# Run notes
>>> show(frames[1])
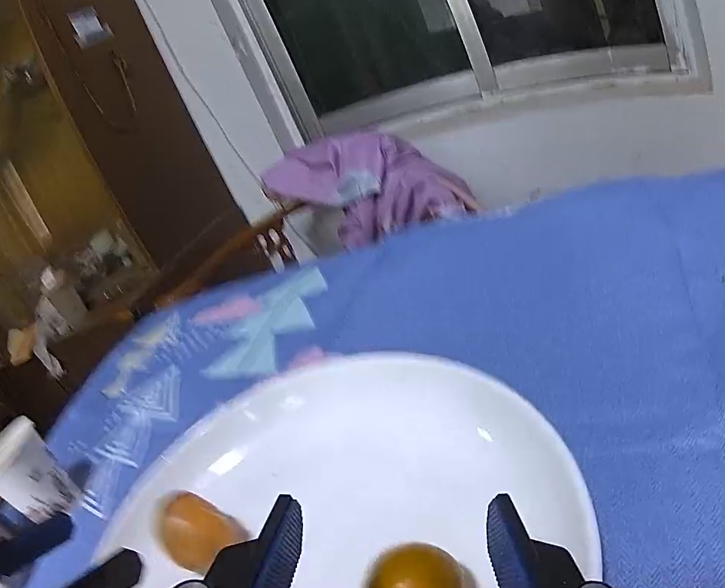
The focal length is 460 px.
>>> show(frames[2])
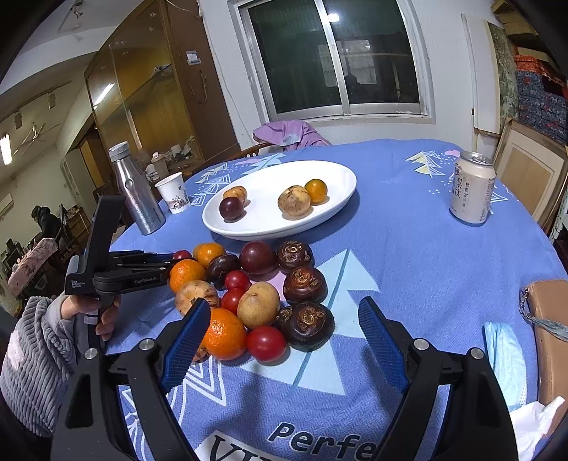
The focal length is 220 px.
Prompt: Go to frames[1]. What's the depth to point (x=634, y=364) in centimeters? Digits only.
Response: 21.5

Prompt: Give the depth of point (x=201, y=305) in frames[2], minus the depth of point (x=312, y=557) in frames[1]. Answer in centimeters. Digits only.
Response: -8.6

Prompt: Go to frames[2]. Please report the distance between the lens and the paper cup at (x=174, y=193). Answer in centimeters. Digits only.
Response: 45.0

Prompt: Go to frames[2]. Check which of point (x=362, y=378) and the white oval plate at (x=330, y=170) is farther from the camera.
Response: white oval plate at (x=330, y=170)

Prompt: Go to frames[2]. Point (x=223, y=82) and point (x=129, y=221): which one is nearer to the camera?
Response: point (x=223, y=82)

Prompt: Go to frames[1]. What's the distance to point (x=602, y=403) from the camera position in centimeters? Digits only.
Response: 20.4

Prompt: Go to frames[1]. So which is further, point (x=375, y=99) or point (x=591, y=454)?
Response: point (x=375, y=99)

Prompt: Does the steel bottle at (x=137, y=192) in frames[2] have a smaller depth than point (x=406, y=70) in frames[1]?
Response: Yes.

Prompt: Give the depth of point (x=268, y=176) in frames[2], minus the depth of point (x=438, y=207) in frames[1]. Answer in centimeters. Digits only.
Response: -30.5

